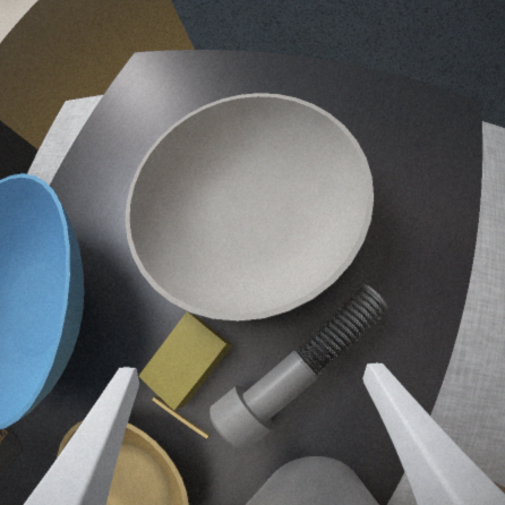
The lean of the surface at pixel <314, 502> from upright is 7°.
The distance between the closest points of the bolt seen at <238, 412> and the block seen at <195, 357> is 1.5 centimeters.
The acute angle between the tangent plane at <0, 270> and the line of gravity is 52°.
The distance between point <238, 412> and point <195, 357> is 4.2 centimeters.
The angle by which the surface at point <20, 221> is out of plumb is 40°.
